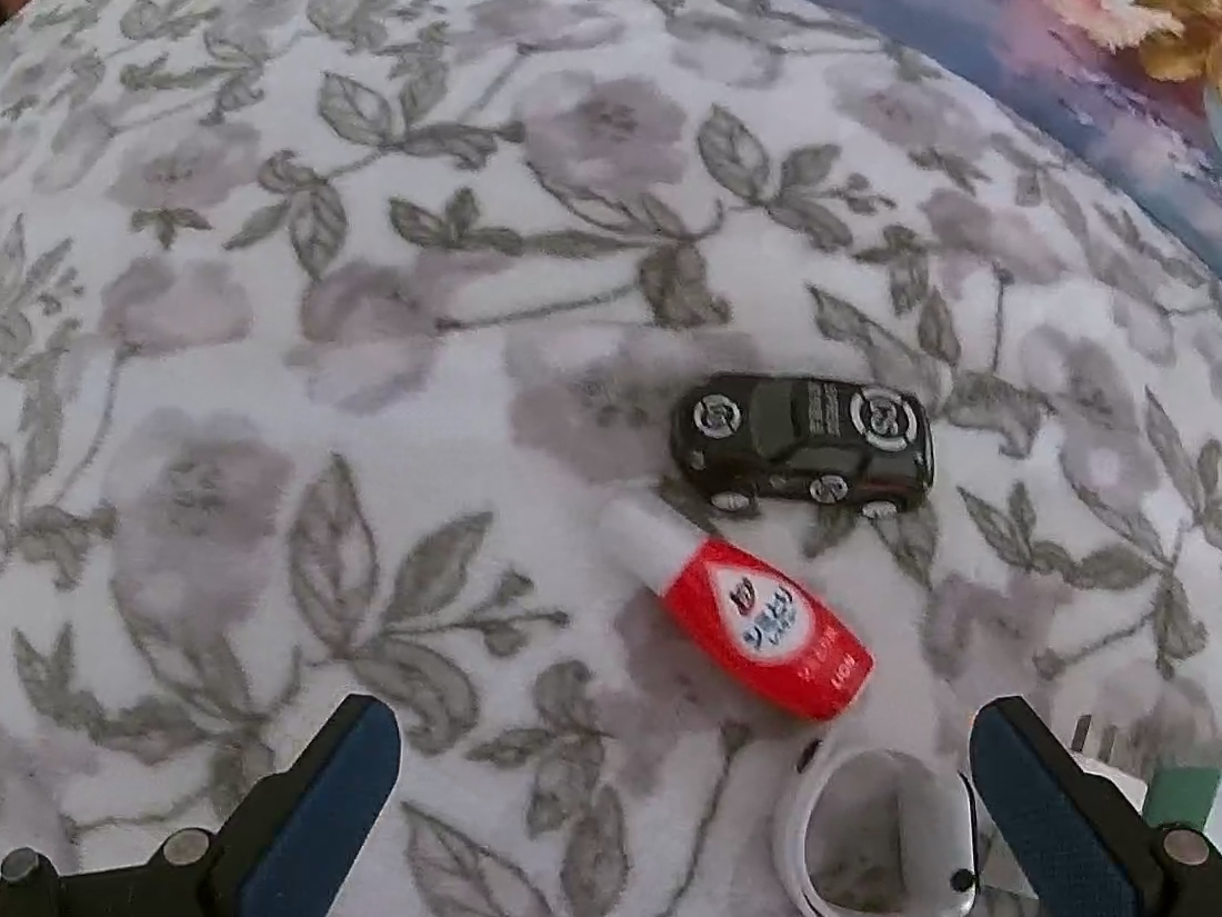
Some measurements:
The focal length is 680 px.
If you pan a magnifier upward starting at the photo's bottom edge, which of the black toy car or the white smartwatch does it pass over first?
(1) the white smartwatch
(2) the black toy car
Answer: (1)
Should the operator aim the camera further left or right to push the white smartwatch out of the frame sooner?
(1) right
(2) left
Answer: (2)
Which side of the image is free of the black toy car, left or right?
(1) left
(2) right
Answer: (1)
